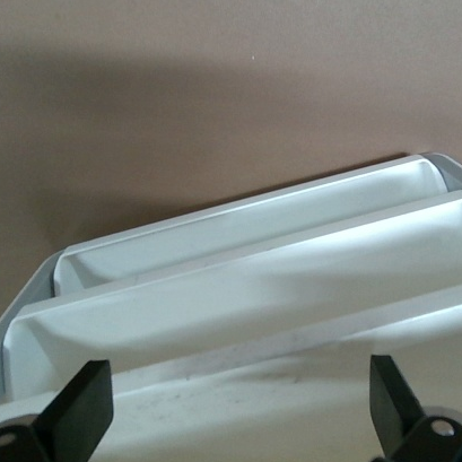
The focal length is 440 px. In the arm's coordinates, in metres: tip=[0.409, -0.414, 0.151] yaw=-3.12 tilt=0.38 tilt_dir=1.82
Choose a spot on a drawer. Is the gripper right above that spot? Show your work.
Drawer: at (279, 367)
Where the gripper would land: (243, 359)
Error right in the picture: about 0.013 m
Error up in the picture: about -0.003 m
Picture right, in the arm's axes = (cos(yaw), sin(yaw)) = (cos(-3.12), sin(-3.12)) = (-1.000, -0.022)
Picture up, in the arm's axes = (-sin(yaw), cos(yaw)) = (0.022, -1.000)
Move = error right * picture right + error up * picture up = 0.013 * (-1.000, -0.022) + (-0.003) * (0.022, -1.000) = (-0.013, 0.003) m
New position = tip + move = (0.409, -0.414) + (-0.013, 0.003) = (0.396, -0.411) m
Distance to move = sqrt((-0.013)^2 + 0.003^2) = 0.013 m
Lined up (within 0.02 m)? 0.013 < 0.02, so yes
